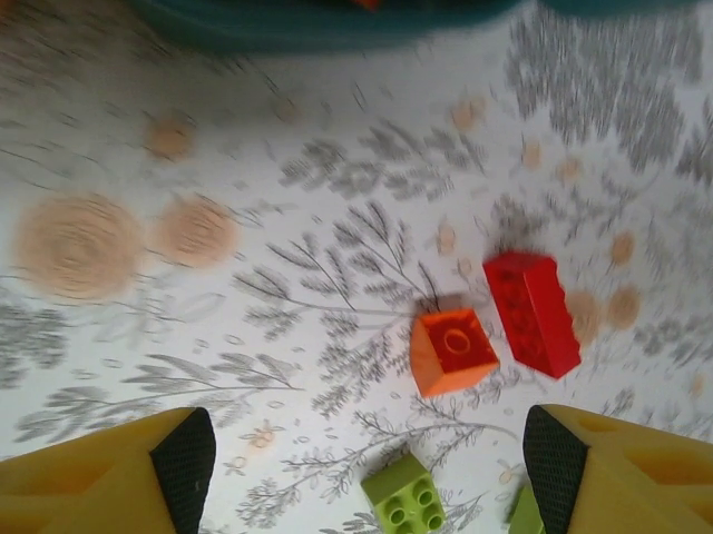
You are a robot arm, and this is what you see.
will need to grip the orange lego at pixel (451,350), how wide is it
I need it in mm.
about 39 mm
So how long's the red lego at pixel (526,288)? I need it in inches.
about 2.7 in
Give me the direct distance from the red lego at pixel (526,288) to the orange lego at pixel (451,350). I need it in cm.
about 4.8 cm
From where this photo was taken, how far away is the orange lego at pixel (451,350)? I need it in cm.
about 20.4 cm
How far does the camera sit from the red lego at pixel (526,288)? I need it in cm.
about 20.9 cm
